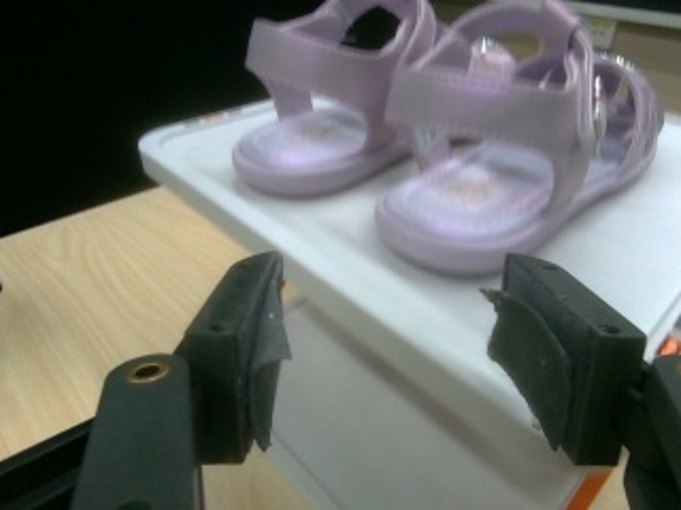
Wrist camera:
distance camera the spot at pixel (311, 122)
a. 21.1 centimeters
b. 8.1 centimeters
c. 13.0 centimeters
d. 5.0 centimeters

a

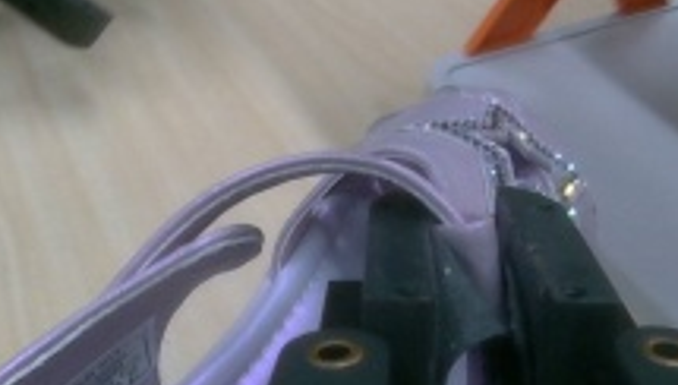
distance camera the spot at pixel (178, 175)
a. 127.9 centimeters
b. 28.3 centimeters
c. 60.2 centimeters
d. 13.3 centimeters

b

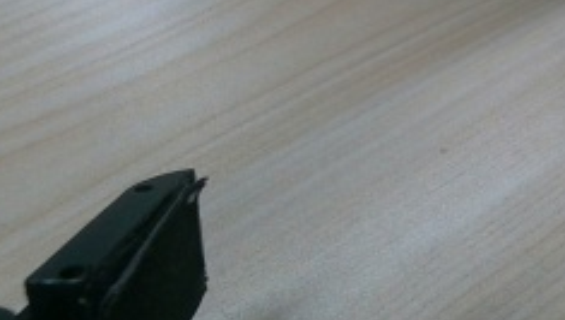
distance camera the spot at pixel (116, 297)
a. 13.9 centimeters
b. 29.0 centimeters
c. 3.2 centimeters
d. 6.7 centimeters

d

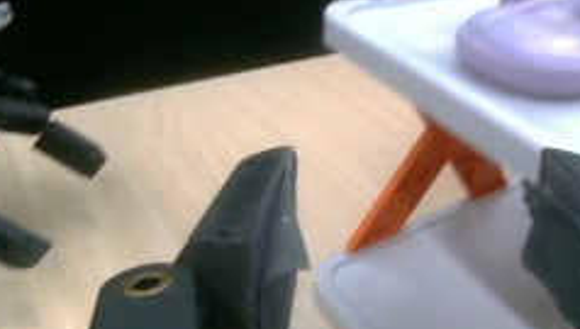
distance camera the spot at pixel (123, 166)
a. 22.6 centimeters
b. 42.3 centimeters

b

